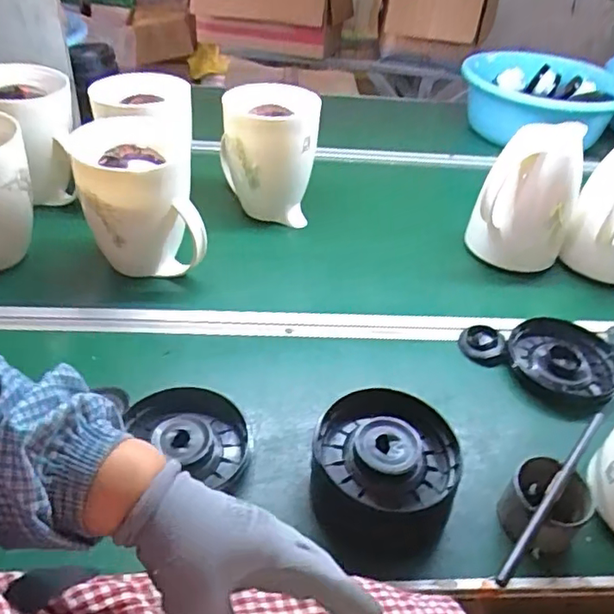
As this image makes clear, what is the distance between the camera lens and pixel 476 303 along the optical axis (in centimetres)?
82.8

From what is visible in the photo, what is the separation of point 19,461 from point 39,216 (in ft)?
2.060

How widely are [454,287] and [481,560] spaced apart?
411 millimetres

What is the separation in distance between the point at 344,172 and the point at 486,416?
51.1 cm

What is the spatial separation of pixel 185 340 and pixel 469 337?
0.359 meters

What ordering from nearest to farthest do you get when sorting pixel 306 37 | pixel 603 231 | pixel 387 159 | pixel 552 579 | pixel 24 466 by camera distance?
pixel 24 466
pixel 552 579
pixel 603 231
pixel 387 159
pixel 306 37

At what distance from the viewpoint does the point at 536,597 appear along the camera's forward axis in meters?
0.522

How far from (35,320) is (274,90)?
16.73 inches

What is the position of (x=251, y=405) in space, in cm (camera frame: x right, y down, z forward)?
(-6.2, 11.0, 64.3)

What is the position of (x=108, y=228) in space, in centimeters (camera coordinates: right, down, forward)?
(-25.0, -9.9, 72.7)

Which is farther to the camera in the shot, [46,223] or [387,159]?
[387,159]

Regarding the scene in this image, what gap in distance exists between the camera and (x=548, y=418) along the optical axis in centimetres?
67.0

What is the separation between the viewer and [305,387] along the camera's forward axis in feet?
2.213

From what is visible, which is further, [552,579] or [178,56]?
[178,56]

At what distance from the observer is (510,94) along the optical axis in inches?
45.39

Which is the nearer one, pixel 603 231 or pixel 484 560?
pixel 484 560

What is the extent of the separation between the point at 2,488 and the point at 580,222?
813mm

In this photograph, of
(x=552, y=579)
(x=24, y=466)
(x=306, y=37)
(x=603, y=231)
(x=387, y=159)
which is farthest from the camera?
(x=306, y=37)

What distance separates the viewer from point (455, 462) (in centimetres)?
55.0

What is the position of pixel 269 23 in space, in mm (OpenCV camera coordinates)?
(-99, -745, 1519)

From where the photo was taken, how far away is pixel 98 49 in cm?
89.2

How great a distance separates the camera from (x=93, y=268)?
0.799 m

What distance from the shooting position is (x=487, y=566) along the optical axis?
52.7 cm
